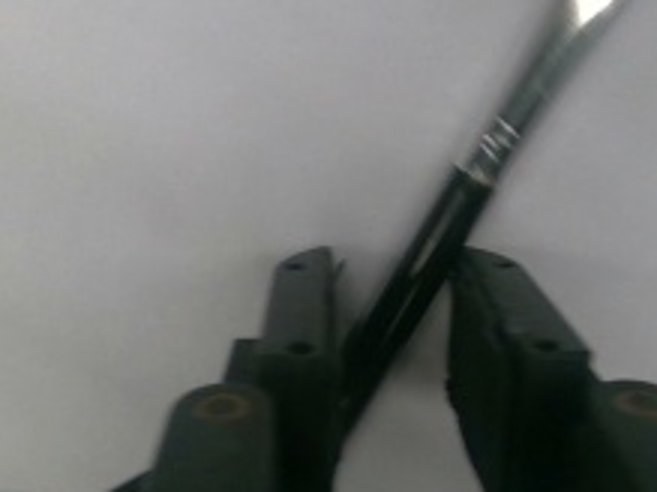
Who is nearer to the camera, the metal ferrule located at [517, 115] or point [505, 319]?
Point [505, 319].

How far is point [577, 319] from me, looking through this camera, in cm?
About 10.9 cm.

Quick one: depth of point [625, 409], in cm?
About 6.6 cm.

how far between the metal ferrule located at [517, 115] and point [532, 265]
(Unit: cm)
About 2.5 cm.

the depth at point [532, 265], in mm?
About 107 mm.

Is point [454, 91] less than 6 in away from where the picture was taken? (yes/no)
Yes.

